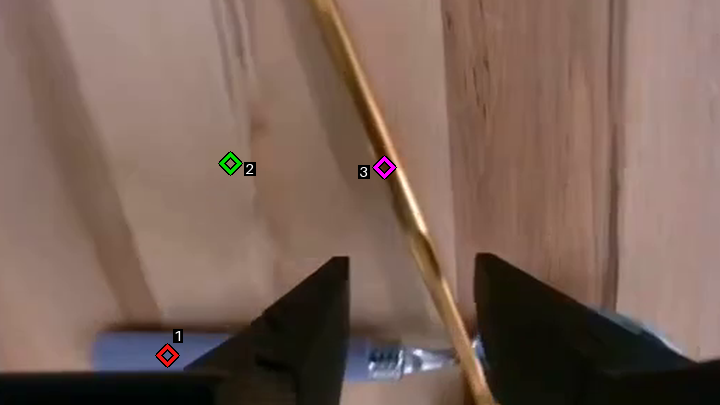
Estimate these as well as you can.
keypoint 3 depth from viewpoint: 11.1 cm
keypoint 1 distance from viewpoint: 13.2 cm
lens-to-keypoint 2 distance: 11.5 cm
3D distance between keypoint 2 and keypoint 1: 6.1 cm
